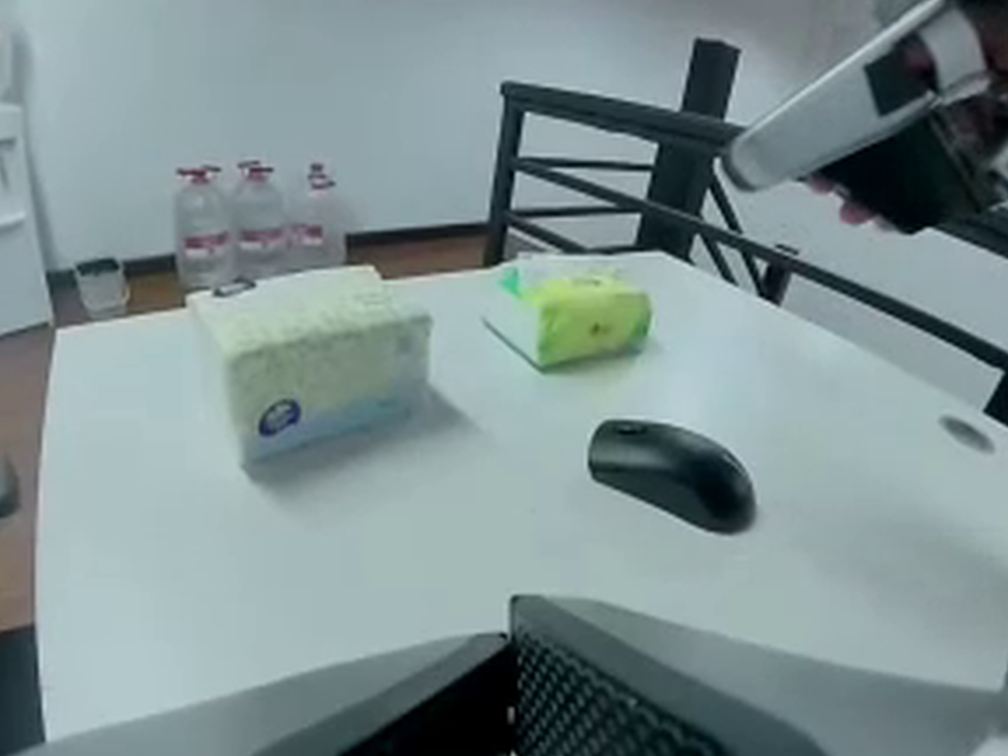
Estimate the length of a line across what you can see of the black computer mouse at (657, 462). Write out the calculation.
Actual size ≈ 11.2 cm
Edge pixels: (592, 433), (755, 506)
Apparent size = √((755 − 592)² + (506 − 433)²) = 179 px
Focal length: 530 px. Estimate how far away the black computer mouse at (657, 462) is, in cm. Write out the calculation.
Distance from the camera = focal length × actual size / apparent size = 530 × 11.2 / 179 = 33.2 cm
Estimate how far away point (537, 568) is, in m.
0.264
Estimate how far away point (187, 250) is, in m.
2.046
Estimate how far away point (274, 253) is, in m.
2.227
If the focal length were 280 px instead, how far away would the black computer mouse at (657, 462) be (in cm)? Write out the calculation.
Distance from the camera = focal length × actual size / apparent size = 280 × 11.2 / 179 = 17.5 cm
